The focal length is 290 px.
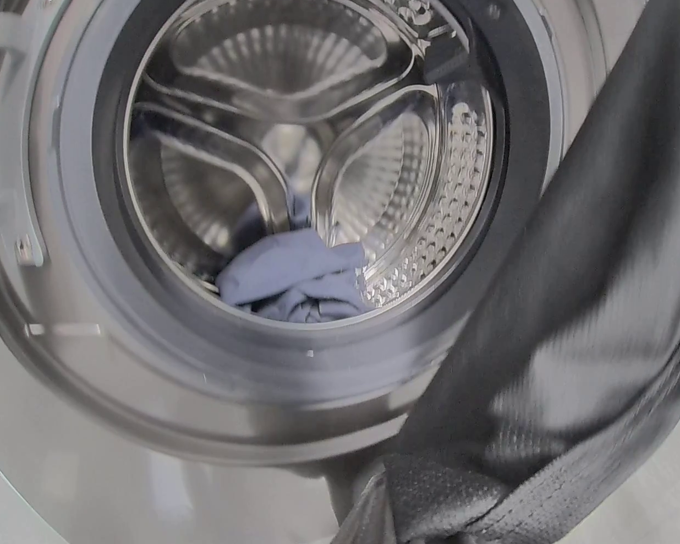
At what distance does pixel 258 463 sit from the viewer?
19.5 centimetres

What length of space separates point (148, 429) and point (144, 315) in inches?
3.34

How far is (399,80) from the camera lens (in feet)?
1.336

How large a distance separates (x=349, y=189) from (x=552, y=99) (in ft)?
1.052

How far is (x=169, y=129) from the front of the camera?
0.345 metres

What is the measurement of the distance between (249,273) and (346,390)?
18.4 centimetres

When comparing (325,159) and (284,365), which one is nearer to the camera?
(284,365)

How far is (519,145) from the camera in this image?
0.670ft

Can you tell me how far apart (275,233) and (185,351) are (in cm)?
29.5

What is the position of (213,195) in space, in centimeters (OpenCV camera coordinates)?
(-17.7, -10.9, 39.6)

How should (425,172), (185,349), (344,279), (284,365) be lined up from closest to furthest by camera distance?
(185,349), (284,365), (344,279), (425,172)

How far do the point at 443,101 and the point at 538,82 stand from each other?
278mm

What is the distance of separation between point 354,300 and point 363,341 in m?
0.054

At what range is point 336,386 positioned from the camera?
0.201 m

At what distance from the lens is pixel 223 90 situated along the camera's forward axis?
0.342m

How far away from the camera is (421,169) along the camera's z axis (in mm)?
468

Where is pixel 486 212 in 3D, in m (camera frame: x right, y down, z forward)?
(0.140, -0.063, 0.259)

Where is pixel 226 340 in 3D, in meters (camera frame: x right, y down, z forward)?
(-0.084, 0.047, 0.201)

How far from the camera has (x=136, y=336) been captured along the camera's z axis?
0.450ft

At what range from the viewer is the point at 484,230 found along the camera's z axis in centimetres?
25.7

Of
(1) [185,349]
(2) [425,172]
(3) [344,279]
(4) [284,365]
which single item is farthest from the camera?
(2) [425,172]

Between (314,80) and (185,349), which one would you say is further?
(314,80)
